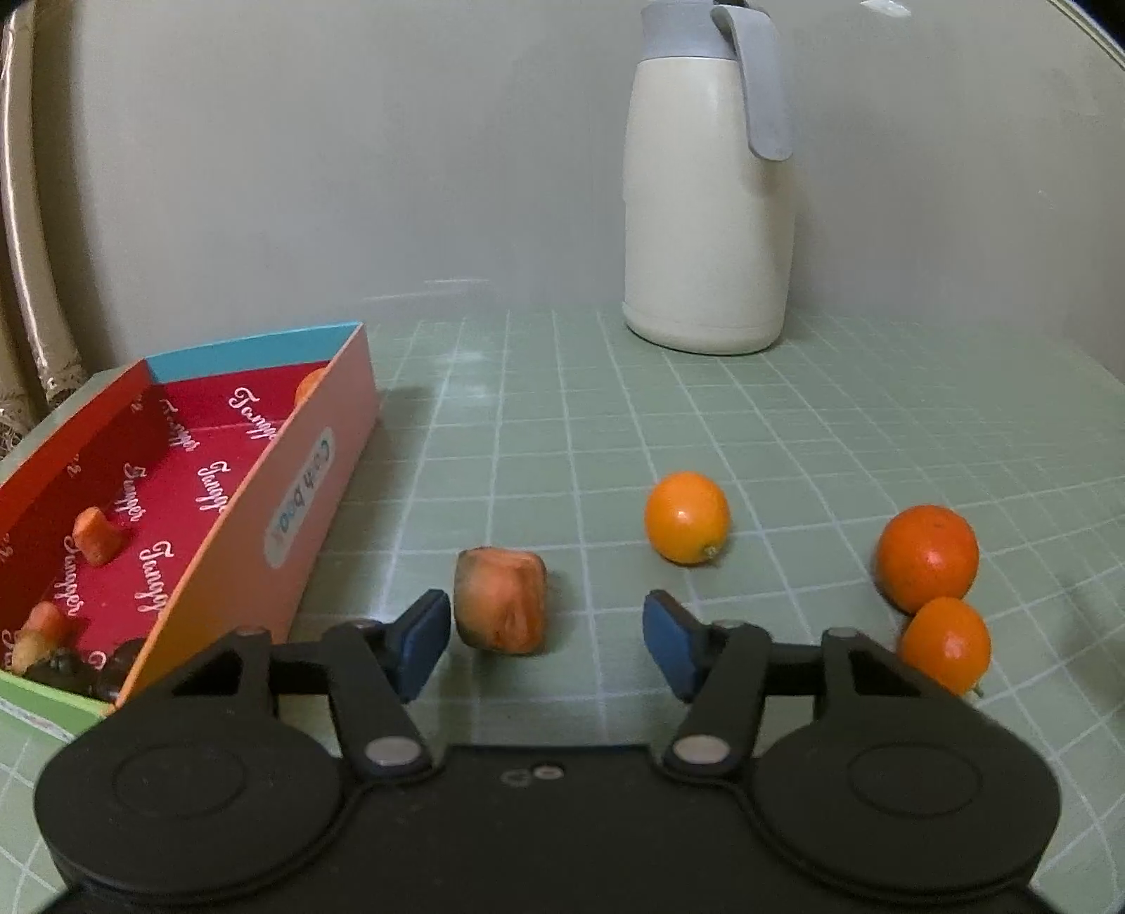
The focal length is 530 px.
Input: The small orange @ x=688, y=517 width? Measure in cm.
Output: Maybe 3.1 cm.
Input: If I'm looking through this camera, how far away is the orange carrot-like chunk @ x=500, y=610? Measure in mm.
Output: Somewhere near 140 mm.
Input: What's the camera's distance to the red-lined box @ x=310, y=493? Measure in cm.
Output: 18.9 cm, roughly.
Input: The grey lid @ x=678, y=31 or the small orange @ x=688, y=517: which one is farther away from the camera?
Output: That would be the grey lid.
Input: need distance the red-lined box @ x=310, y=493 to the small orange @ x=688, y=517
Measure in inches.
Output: Approximately 5.6 in.
